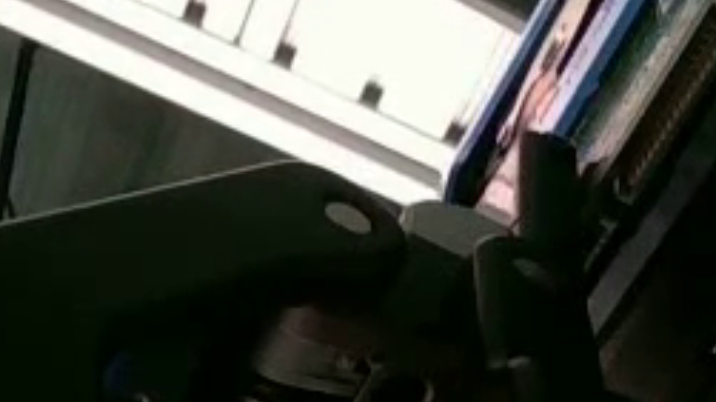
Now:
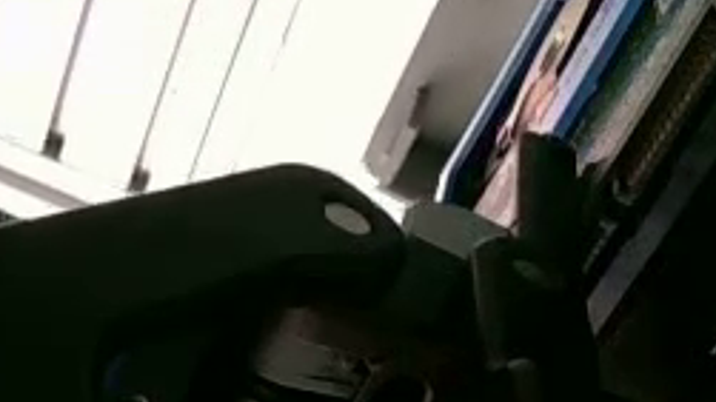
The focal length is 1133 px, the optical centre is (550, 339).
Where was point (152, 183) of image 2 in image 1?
[210, 12]
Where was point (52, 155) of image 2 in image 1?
out of view
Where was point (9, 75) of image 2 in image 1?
out of view
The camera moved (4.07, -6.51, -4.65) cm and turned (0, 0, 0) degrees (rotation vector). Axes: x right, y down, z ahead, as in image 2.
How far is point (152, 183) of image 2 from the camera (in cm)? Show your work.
In image 1: (210, 12)
Lens distortion: small
Without the rotation = (210, 12) rotated by (0, 0, 0) degrees = (210, 12)
Disparity in y = 12 - 183 = -171 px
Pixels from centre = 12 - 339 = -327 px
Depth = (focal length · move down - pixels from centre · move ahead) / disparity = (1133 · (-6.51) - (-327) · (-4.65)) / (-171) = (-7375.83 - 1520.55) / (-171) = -8896.38 / (-171) = 52.0 cm
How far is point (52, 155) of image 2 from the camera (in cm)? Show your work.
In image 1: out of view, so can't triangulate
Depth by eye ≈ 51.1 cm
